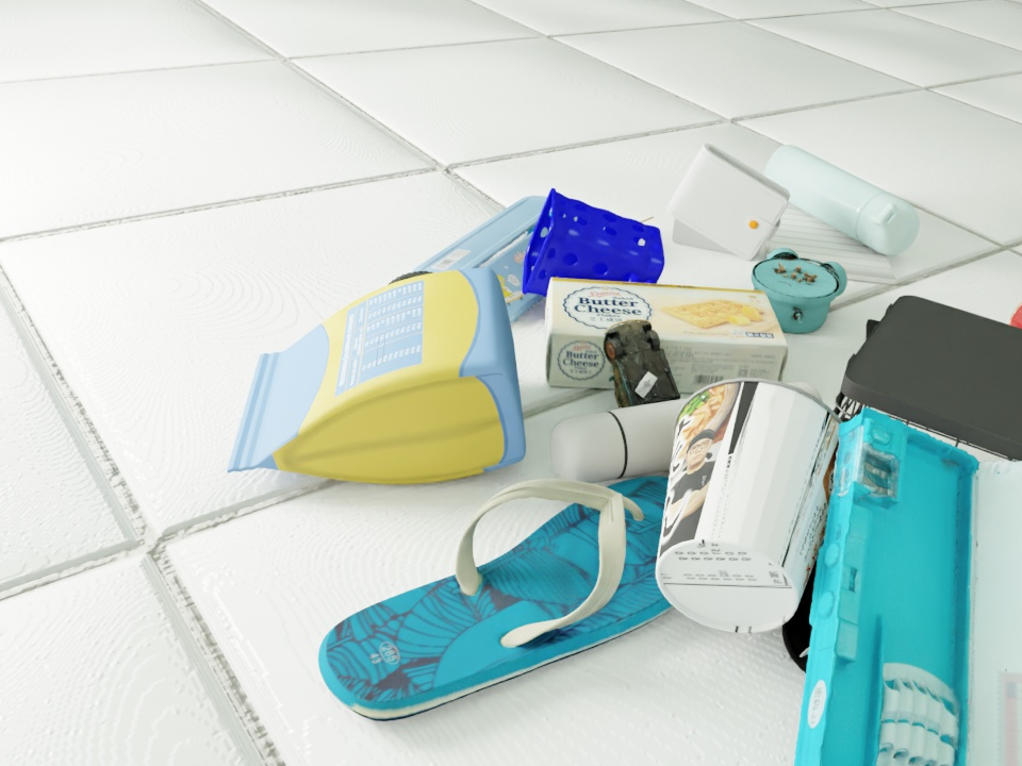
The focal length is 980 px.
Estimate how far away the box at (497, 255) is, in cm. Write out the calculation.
Opposite edges: (419, 270), (546, 197)
True size parallel to the image plane ~ 14.9 cm
Size in the image = sqrt((546 - 419)**2 + (270 - 197)**2) = 146 px
Distance = focal length * true size / size in the image = 980 * 14.9 / 146 = 100.0 cm
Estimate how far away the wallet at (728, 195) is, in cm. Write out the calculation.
Opposite edges: (678, 185), (770, 238)
True size parallel to the image plane ~ 11.8 cm
Size in the image = sqrt((770 - 678)**2 + (238 - 185)**2) = 106 px
Distance = focal length * true size / size in the image = 980 * 11.8 / 106 = 109.1 cm
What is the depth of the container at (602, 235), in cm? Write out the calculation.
Opposite edges: (524, 258), (665, 257)
True size parallel to the image plane ~ 13.5 cm
Size in the image = sqrt((665 - 524)**2 + (258 - 257)**2) = 141 px
Distance = focal length * true size / size in the image = 980 * 13.5 / 141 = 93.8 cm
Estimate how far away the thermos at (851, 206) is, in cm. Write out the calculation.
Opposite edges: (766, 164), (915, 238)
True size parallel to the image plane ~ 20.0 cm
Size in the image = sqrt((915 - 766)**2 + (238 - 164)**2) = 166 px
Distance = focal length * true size / size in the image = 980 * 20.0 / 166 = 118.1 cm
